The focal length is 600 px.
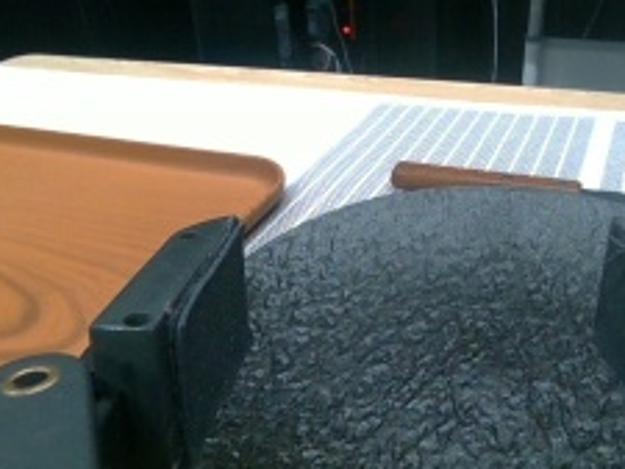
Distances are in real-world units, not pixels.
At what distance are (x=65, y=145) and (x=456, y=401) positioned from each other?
330 mm

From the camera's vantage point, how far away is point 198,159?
36.9 centimetres

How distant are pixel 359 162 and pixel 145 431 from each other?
0.30 metres

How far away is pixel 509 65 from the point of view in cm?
165.3

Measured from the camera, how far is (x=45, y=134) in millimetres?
425

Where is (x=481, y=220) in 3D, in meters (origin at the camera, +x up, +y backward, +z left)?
(0.006, -0.257, -0.074)

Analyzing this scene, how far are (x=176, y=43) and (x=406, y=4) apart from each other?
0.66 meters

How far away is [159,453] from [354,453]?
106mm

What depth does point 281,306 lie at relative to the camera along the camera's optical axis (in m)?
0.23

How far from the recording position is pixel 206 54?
65.78 inches

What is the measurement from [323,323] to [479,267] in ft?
0.22

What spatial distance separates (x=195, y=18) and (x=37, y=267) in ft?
4.75

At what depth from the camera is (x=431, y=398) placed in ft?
0.62

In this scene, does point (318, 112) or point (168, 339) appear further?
point (318, 112)

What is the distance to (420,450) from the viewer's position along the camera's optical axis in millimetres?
170

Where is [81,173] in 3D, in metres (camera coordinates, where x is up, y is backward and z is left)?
(0.038, -0.388, 0.141)

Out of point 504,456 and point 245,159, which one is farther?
point 245,159

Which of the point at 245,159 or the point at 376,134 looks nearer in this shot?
the point at 245,159

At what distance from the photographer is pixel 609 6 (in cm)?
147.6

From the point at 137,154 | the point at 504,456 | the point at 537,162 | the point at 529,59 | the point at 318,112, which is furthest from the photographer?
the point at 529,59

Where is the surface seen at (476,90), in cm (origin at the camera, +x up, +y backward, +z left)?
(12.0, -49.2, -13.7)

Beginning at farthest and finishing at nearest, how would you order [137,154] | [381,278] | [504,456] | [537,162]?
[137,154] > [537,162] > [381,278] > [504,456]

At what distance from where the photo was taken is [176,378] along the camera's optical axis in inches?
3.03
